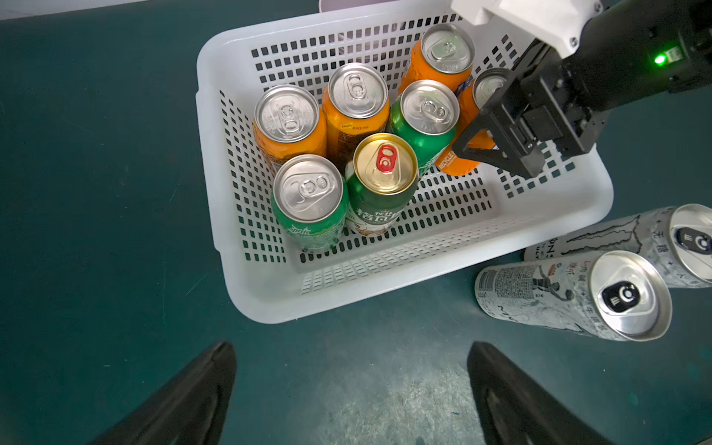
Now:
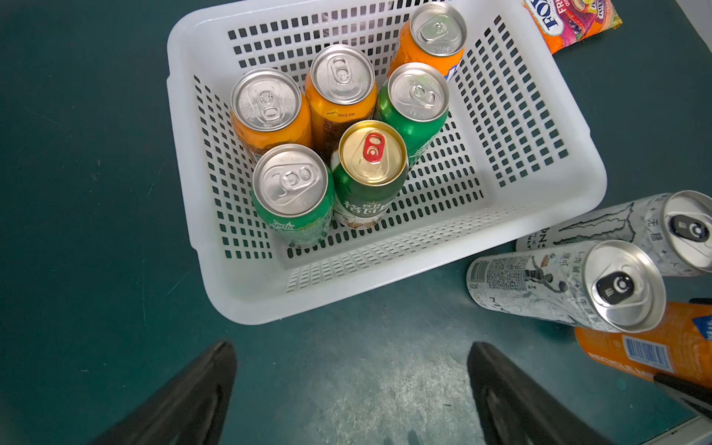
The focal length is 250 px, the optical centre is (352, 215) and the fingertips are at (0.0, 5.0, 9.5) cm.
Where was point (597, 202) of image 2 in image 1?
[604, 213]
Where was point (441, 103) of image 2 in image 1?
[451, 117]
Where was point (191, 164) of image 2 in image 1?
[216, 171]
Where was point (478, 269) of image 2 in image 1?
[486, 277]
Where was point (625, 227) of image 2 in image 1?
[631, 239]
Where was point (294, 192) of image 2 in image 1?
[312, 199]
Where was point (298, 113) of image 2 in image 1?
[316, 126]
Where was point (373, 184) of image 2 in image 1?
[386, 193]
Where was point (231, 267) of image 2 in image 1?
[250, 269]
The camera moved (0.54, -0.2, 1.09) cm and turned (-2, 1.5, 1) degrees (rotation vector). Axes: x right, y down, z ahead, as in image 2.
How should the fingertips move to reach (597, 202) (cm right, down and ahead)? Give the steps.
Same point in image 1: (604, 213)
Lens distortion: small
Corrected for the turn = (604, 213) rotated by (2, -1.5, -1) degrees = (591, 200)
Disparity in x = 591 - 597 = -6 px, too small to triangulate
Depth by eye ≈ 21.5 cm
Right of the camera ≈ 21.2 cm
Down from the camera ≈ -1.0 cm
Offset = (right, down, depth) - fingertips = (21.2, -1.0, 21.5) - (0.0, 5.0, 9.5) = (21.2, -6.0, 12.0) cm
Would the fingertips close on that exact spot? no
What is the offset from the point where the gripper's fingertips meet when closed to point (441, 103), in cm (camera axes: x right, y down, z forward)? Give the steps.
Same point in image 1: (451, 117)
Lens distortion: small
Corrected for the turn = (451, 117) rotated by (2, -1.5, -1) degrees = (443, 106)
Disparity in y = 106 - 103 = 3 px, too small to triangulate
Depth by eye ≈ 21.2 cm
Right of the camera ≈ 7.6 cm
Down from the camera ≈ -8.9 cm
Offset = (right, down, depth) - fingertips = (7.6, -8.9, 21.2) - (0.0, 5.0, 9.5) = (7.6, -13.9, 11.7) cm
Would the fingertips close on that exact spot? no
